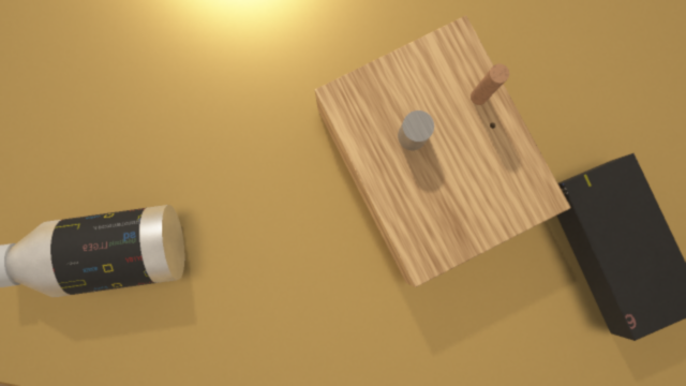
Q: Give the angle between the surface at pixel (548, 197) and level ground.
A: 0 degrees.
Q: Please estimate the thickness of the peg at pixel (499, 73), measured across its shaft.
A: 0.01 m.
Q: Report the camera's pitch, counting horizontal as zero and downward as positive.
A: 84 degrees.
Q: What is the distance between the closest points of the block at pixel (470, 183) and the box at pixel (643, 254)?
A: 0.01 m.
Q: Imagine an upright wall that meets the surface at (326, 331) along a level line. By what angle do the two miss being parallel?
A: 90 degrees.
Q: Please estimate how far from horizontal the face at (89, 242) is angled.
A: 13 degrees.
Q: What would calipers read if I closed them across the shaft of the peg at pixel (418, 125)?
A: 0.02 m.
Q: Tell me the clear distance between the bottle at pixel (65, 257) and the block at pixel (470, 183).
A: 0.13 m.
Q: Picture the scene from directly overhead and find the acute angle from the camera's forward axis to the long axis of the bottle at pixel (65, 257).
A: 80 degrees.
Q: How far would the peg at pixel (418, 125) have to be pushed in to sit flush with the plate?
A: 0.03 m.
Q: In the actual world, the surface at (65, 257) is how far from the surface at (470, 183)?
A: 0.28 m.
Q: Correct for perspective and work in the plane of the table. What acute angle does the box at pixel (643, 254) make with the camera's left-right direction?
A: 67 degrees.
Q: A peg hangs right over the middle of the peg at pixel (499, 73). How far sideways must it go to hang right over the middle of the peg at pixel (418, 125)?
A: 0.05 m.
